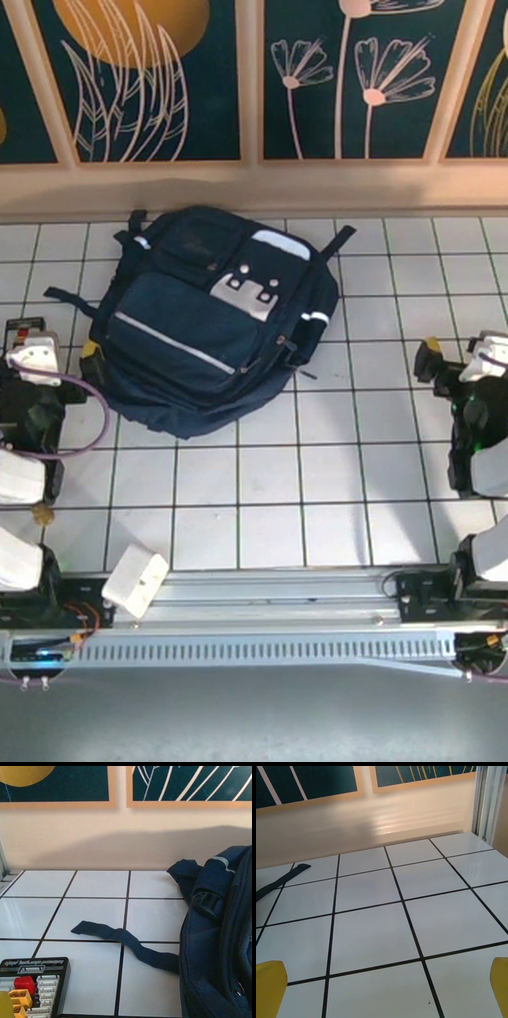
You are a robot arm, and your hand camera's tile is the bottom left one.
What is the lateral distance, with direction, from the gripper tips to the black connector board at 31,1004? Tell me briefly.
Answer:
It comes to 8.5 centimeters left.
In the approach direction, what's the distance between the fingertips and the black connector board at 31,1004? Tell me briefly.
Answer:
I'd say 8.3 centimeters.
